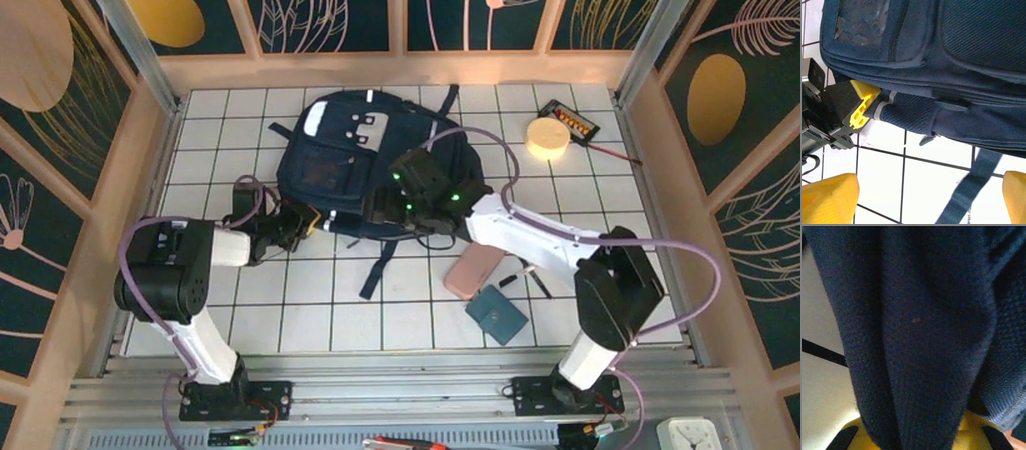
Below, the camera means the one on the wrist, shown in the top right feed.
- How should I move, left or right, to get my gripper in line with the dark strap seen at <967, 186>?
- My answer: right.
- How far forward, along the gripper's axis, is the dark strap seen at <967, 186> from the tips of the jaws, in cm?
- About 8.9 centimeters, forward only.
